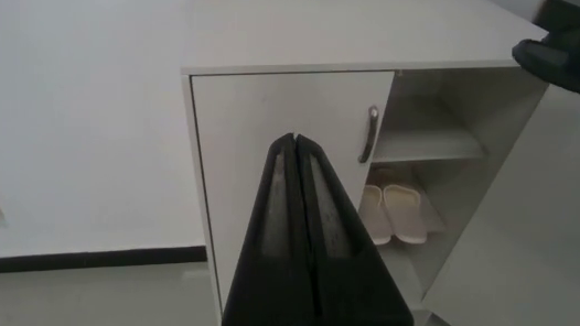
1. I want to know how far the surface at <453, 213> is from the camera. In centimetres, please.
73.9 centimetres.
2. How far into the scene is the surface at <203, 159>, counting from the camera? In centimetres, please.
44.4 centimetres.
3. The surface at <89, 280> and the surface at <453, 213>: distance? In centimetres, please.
93.3 centimetres.
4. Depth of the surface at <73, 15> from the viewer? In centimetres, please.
57.6 centimetres.
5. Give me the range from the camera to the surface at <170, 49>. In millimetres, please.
631 millimetres.
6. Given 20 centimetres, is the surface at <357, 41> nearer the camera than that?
No.
